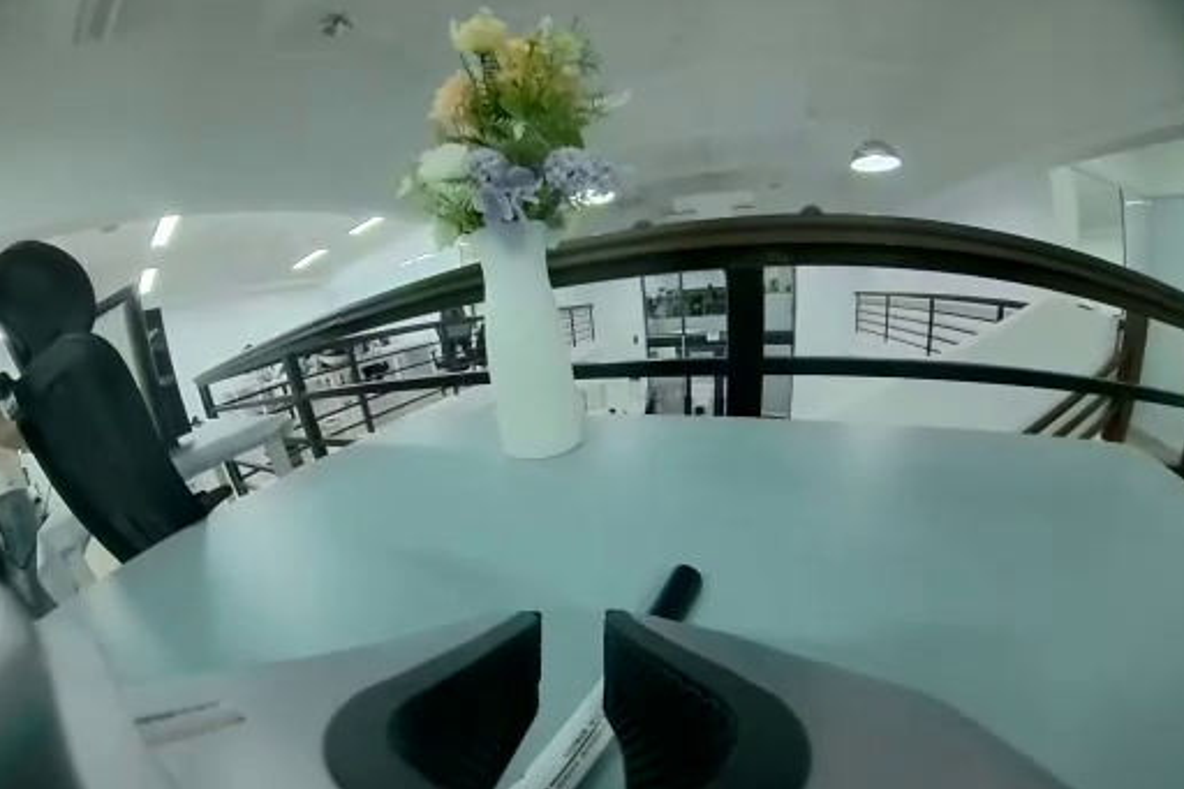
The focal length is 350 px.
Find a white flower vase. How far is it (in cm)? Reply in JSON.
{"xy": [537, 399], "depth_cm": 36.5}
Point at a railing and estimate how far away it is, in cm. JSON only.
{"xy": [840, 241], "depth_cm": 41.3}
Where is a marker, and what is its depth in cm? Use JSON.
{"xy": [574, 755], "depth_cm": 9.6}
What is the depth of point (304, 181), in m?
1.995
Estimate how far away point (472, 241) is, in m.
0.319
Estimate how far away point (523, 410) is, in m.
0.369
